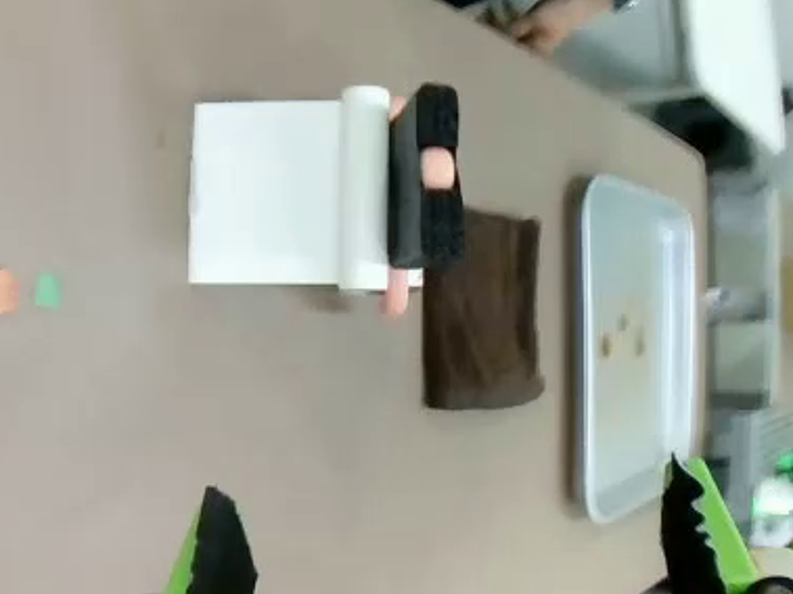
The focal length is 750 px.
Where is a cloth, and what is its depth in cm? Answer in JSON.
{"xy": [482, 352], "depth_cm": 59.6}
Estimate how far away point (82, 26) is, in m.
0.35
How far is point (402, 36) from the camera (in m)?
0.55
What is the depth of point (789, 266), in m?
1.83
